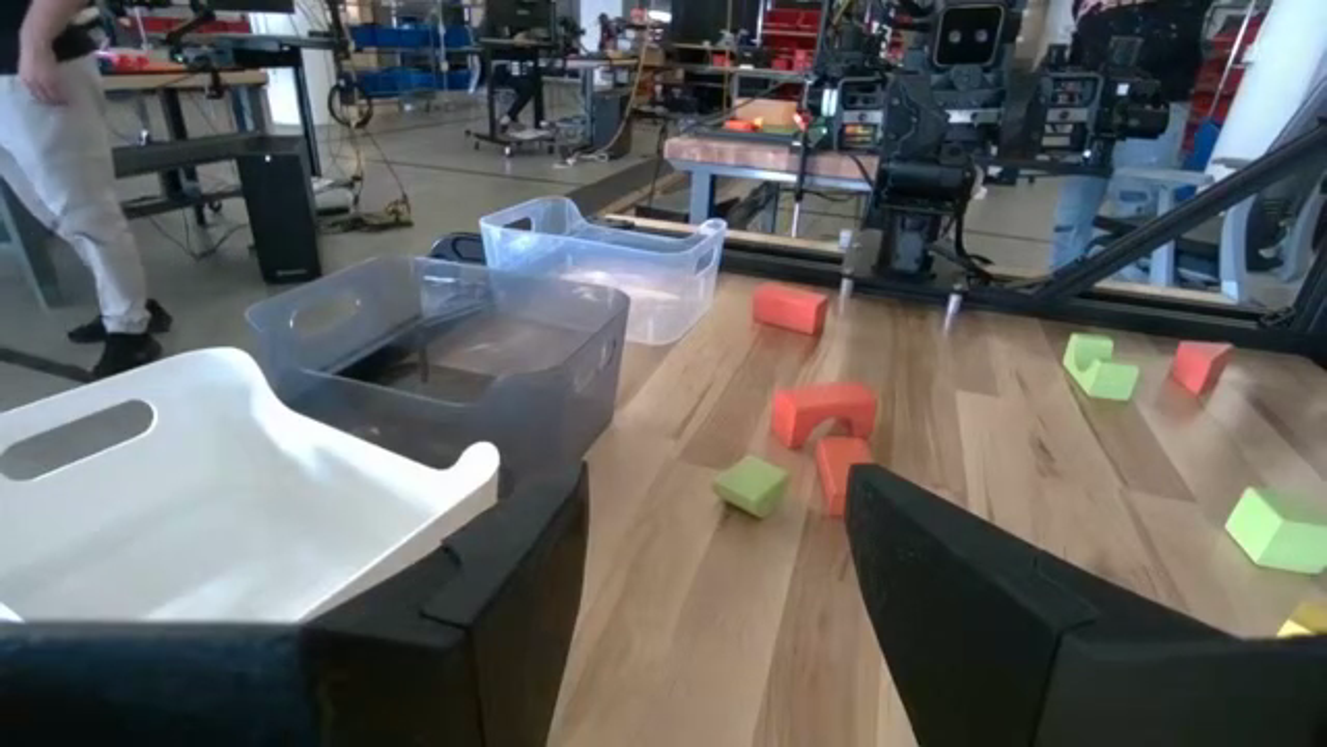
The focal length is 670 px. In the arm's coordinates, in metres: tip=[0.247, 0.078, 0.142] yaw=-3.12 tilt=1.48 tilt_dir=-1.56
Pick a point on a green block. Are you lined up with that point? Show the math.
Green block: at (1278, 519)
Going straight down, the gripper lands: below the picture
Offset right in the picture ≈ 0.311 m
Offset up in the picture ≈ 0.189 m
Picture right, in the arm's axes = (cos(yaw), sin(yaw)) = (cos(-3.12), sin(-3.12)) = (-1.000, -0.022)
Picture up, in the arm's axes = (-sin(yaw), cos(yaw)) = (0.022, -1.000)
Move = offset right × picture right + offset up × picture up = 0.311 × (-1.000, -0.022) + 0.189 × (0.022, -1.000) = (-0.307, -0.196) m
Target = tip + move = (0.247, 0.078) + (-0.307, -0.196) = (-0.060, -0.118) m
Distance to move = √((-0.307)² + (-0.196)²) = 0.364 m
Lined up (within 0.02 m)? 0.364 ≥ 0.02, so no
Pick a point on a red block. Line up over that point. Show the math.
Red block: at (813, 403)
Going straight down, the gripper lands: below the picture
Offset right in the picture ≈ 0.087 m
Offset up in the picture ≈ 0.291 m
Picture right, in the arm's axes = (cos(yaw), sin(yaw)) = (cos(-3.12), sin(-3.12)) = (-1.000, -0.022)
Picture up, in the arm's axes = (-sin(yaw), cos(yaw)) = (0.022, -1.000)
Move = offset right × picture right + offset up × picture up = 0.087 × (-1.000, -0.022) + 0.291 × (0.022, -1.000) = (-0.081, -0.293) m
Target = tip + move = (0.247, 0.078) + (-0.081, -0.293) = (0.166, -0.215) m
Distance to move = √((-0.081)² + (-0.293)²) = 0.304 m
Lined up before the move (within 0.02 m)? 0.304 ≥ 0.02, so no
